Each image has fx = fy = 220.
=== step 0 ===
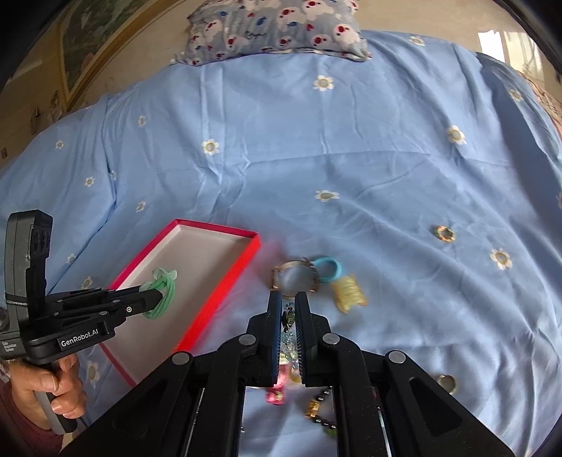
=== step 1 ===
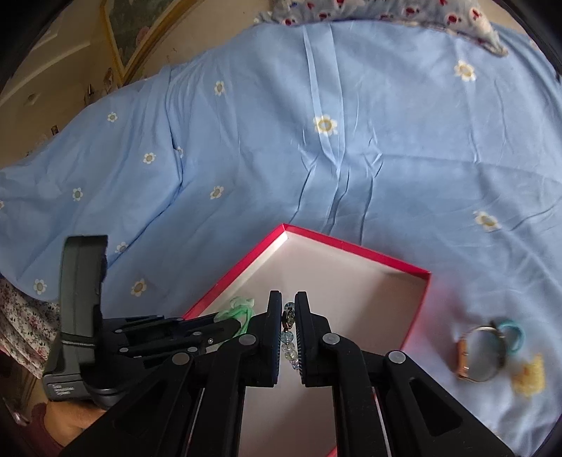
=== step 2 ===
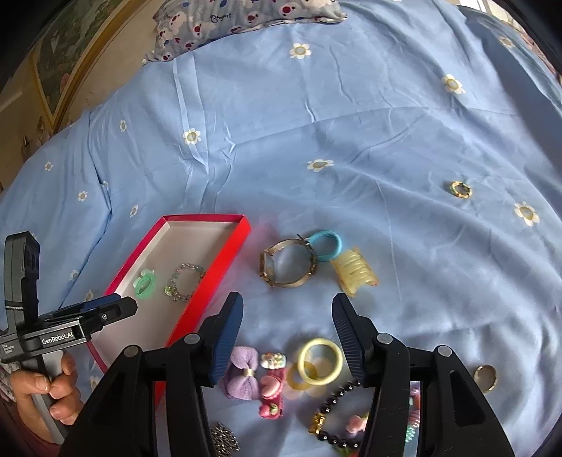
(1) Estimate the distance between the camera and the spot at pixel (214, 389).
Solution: approximately 15 cm
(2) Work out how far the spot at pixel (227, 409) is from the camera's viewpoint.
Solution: approximately 14 cm
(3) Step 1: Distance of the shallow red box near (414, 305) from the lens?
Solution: approximately 18 cm
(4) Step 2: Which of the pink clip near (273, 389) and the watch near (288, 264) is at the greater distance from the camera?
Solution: the watch
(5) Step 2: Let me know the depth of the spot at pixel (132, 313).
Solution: approximately 16 cm
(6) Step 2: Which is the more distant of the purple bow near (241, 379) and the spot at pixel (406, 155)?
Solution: the spot at pixel (406, 155)
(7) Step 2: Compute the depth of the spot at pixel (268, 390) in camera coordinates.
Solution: approximately 13 cm
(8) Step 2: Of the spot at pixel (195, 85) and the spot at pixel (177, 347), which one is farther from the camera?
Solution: the spot at pixel (195, 85)
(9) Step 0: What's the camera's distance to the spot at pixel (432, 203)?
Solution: approximately 32 cm
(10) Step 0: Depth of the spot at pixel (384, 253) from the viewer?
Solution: approximately 26 cm
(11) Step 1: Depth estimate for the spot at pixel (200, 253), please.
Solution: approximately 38 cm
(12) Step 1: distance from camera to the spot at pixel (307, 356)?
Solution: approximately 7 cm
